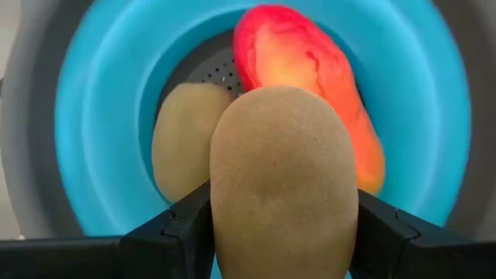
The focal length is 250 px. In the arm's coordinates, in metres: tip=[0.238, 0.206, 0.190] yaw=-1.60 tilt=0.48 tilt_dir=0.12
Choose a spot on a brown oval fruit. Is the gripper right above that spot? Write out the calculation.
Brown oval fruit: at (283, 170)
Where the gripper would land: (273, 185)
Error right in the image ≈ 0.003 m
Error up in the image ≈ 0.005 m
Image right, in the arm's axes = (cos(yaw), sin(yaw)) = (cos(-1.60), sin(-1.60)) = (-0.029, -1.000)
Image up, in the arm's axes = (-sin(yaw), cos(yaw)) = (1.000, -0.029)
Move = error right × image right + error up × image up = 0.003 × (-0.029, -1.000) + 0.005 × (1.000, -0.029) = (0.005, -0.003) m
Goal = tip + move = (0.238, 0.206) + (0.005, -0.003) = (0.243, 0.203) m
Distance to move = √(0.005² + (-0.003)²) = 0.006 m
Lined up (within 0.02 m)? 0.006 < 0.02, so yes
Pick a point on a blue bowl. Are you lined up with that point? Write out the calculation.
Blue bowl: at (92, 132)
Where the gripper would land: (273, 185)
Error right in the image ≈ -0.090 m
Error up in the image ≈ 0.025 m
Image right, in the arm's axes = (cos(yaw), sin(yaw)) = (cos(-1.60), sin(-1.60)) = (-0.029, -1.000)
Image up, in the arm's axes = (-sin(yaw), cos(yaw)) = (1.000, -0.029)
Move = error right × image right + error up × image up = -0.090 × (-0.029, -1.000) + 0.025 × (1.000, -0.029) = (0.028, 0.089) m
Goal = tip + move = (0.238, 0.206) + (0.028, 0.089) = (0.266, 0.295) m
Distance to move = √(0.028² + 0.089²) = 0.093 m
Lined up (within 0.02 m)? 0.093 ≥ 0.02, so no
